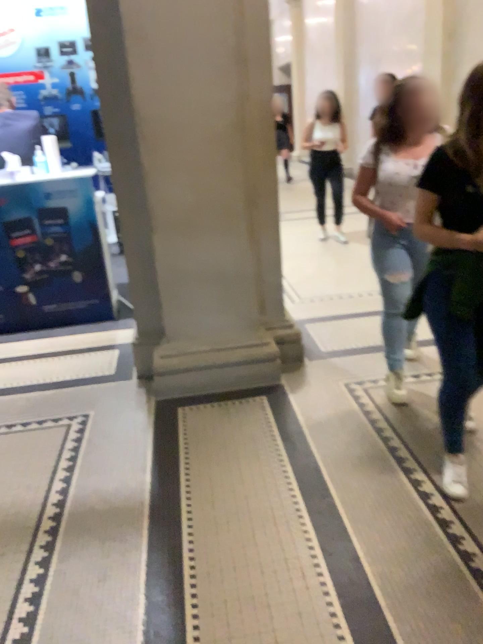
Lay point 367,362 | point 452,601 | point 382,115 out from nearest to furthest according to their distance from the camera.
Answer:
point 452,601
point 382,115
point 367,362

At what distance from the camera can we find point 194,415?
9.32ft

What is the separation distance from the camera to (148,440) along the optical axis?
264 cm

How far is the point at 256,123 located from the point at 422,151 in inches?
33.8

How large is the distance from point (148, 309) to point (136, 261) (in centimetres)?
28

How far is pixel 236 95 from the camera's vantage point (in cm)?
266

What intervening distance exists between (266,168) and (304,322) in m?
1.37

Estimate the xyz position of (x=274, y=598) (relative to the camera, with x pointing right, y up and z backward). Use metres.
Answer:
(0.10, -0.89, -1.72)

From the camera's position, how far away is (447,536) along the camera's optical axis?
1.92 m

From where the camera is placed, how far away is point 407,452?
236 centimetres

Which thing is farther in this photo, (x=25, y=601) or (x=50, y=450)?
(x=50, y=450)

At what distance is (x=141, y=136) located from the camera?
8.98 feet

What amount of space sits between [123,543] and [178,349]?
3.99ft

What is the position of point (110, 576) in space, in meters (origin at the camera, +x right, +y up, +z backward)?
(-0.45, -0.88, -1.86)

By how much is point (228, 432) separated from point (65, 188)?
90.6 inches

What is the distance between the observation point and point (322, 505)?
210 cm

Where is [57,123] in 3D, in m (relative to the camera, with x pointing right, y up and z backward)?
(-1.38, 1.47, -4.06)

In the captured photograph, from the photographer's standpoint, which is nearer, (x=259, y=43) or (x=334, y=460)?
(x=334, y=460)

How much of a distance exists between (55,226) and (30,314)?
0.71m

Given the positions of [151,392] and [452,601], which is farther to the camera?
[151,392]

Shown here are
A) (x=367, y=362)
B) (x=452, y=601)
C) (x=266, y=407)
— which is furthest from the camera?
(x=367, y=362)

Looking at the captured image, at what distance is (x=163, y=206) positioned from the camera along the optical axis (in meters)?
2.75

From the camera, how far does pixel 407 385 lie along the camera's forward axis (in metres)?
2.83
